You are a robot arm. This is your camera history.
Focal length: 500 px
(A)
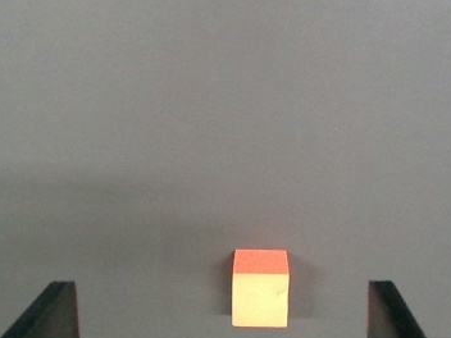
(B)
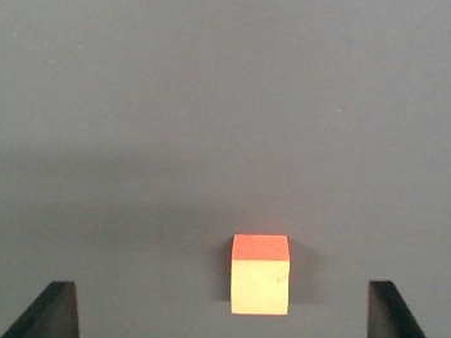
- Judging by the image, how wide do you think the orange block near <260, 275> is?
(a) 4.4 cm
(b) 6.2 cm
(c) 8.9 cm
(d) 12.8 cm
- (b)
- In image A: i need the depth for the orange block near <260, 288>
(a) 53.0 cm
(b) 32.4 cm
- (a)
